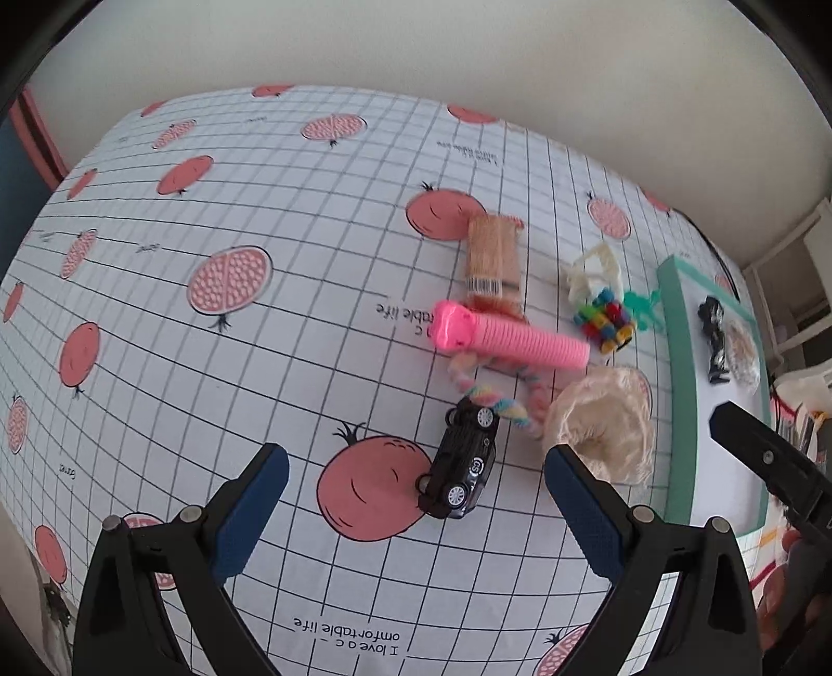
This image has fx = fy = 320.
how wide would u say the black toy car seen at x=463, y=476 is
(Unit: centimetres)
Around 3.1 cm across.
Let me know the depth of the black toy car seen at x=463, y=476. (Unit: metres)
About 0.153 m from the camera.
